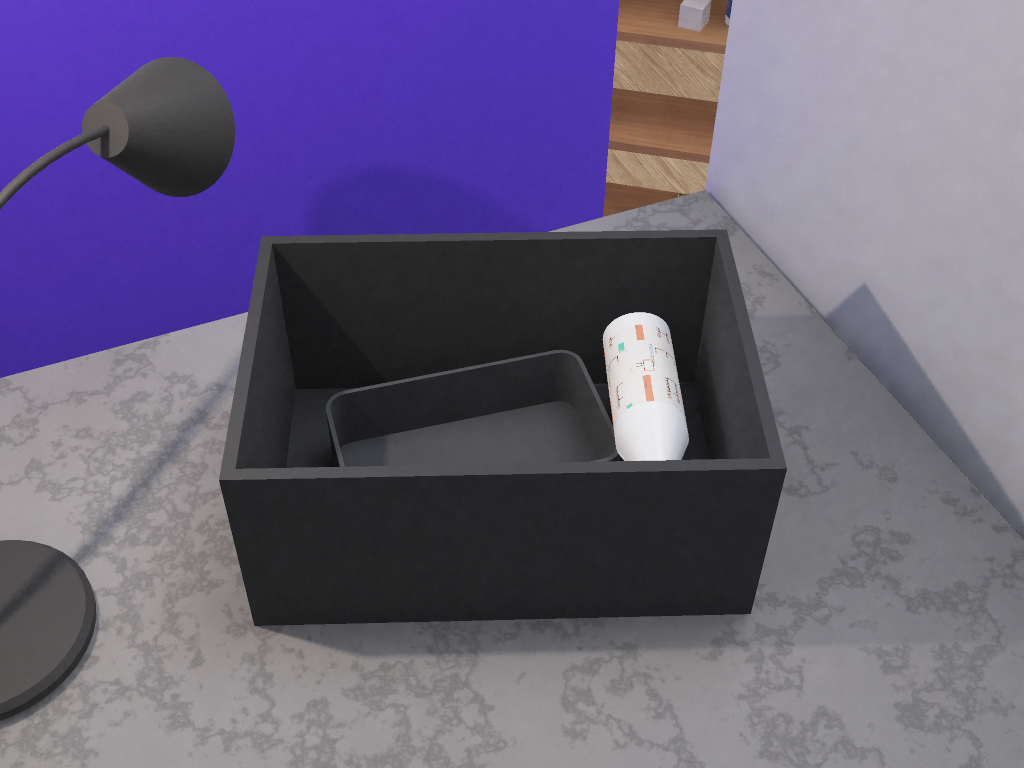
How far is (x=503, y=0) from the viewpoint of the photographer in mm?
1368

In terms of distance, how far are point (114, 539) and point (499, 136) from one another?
0.715 m

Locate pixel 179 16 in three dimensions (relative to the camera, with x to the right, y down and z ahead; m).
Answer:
(-0.329, -0.364, 1.229)

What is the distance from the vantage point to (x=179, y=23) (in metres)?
1.234

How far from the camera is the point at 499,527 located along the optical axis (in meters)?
0.870

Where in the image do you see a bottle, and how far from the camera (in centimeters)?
[644, 389], 96.9 centimeters

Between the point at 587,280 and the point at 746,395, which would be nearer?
the point at 746,395

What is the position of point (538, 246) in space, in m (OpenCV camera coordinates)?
(0.022, -0.112, 1.013)

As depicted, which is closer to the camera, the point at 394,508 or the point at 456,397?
the point at 394,508

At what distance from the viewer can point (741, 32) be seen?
1.204 m

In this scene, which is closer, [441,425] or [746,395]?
[746,395]

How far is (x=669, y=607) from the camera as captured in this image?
3.105 feet

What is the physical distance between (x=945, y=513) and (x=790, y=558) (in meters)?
0.144

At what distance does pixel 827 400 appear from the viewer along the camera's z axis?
112.0 cm

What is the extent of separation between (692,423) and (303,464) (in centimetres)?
34.0

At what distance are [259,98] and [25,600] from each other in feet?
2.020

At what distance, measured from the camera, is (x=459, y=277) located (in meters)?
1.034

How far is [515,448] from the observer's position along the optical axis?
3.502ft
